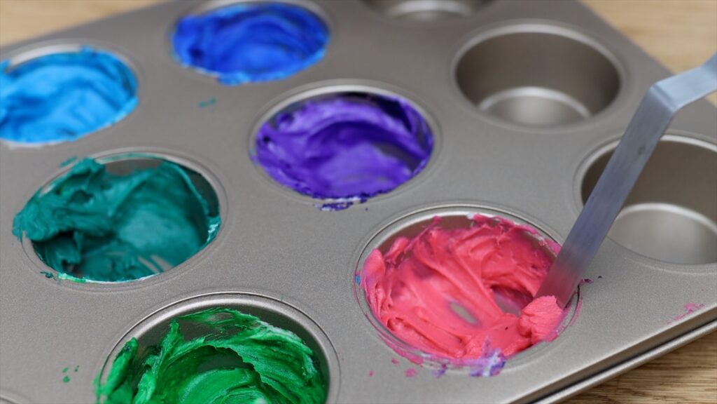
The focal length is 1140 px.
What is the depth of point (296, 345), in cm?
32.8
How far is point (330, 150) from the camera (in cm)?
41.7
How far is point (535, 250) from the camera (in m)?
0.352
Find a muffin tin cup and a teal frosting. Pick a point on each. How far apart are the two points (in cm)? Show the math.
Muffin tin cup: pixel (450, 222), depth ≈ 35.7 cm
Teal frosting: pixel (117, 222), depth ≈ 39.5 cm
Difference across the image ≈ 11.2 cm
Depth difference = 39.5 − 35.7 = 3.8 cm
Distance = √(difference across the image² + depth difference²) = √(11.2² + 3.8²) = 11.8 cm
